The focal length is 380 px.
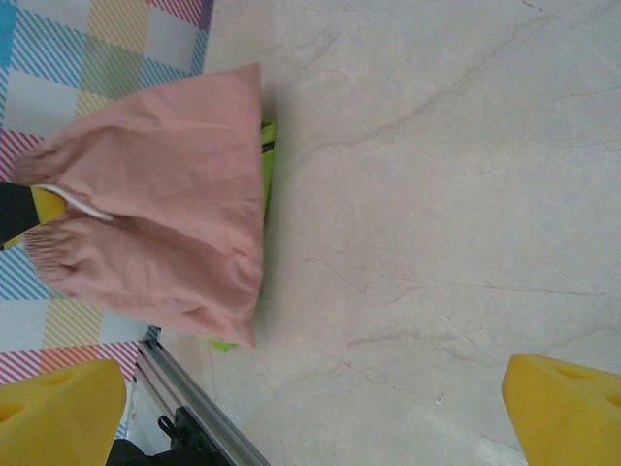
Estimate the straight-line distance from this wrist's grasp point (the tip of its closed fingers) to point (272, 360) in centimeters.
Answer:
35.2

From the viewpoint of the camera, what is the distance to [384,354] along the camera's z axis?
12.43 inches

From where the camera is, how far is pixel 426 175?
0.991ft

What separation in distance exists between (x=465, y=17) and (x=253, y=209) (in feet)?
0.82

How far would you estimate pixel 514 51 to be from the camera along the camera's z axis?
25.9 cm

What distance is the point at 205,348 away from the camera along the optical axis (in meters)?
0.55

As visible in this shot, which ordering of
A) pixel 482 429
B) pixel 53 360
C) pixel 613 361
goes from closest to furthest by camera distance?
pixel 613 361, pixel 482 429, pixel 53 360

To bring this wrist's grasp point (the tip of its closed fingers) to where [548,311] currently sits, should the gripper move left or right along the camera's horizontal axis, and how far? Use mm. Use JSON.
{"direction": "right", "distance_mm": 146}

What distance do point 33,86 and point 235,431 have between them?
57.3cm

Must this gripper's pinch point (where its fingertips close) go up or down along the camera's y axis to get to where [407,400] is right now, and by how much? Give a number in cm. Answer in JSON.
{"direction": "down", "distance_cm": 9.5}

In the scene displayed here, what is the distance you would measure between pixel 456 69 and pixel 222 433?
0.48 meters

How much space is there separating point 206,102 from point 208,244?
15.1 cm

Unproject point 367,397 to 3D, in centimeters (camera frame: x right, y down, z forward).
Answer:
(5.2, 13.9, 32.4)

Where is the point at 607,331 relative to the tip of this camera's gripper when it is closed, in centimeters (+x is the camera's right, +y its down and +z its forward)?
(16.5, 1.9, 11.5)

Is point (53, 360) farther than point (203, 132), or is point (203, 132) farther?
point (53, 360)

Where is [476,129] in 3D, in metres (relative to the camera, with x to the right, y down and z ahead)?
(0.124, -0.076, 0.274)

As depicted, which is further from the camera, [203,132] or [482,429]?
[203,132]

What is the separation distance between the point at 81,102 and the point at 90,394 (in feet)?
2.17

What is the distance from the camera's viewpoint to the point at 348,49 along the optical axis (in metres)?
0.38

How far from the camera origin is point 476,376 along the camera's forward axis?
25.8 cm

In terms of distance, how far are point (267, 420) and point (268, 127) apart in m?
0.34

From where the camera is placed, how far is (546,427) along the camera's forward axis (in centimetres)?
7.8

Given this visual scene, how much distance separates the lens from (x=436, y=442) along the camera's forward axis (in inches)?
10.84

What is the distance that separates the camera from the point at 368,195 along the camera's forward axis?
0.34m

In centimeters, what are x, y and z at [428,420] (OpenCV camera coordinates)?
(9.1, 13.9, 28.1)

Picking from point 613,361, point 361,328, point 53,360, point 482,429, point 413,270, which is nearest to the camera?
point 613,361

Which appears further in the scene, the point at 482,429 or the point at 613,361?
the point at 482,429
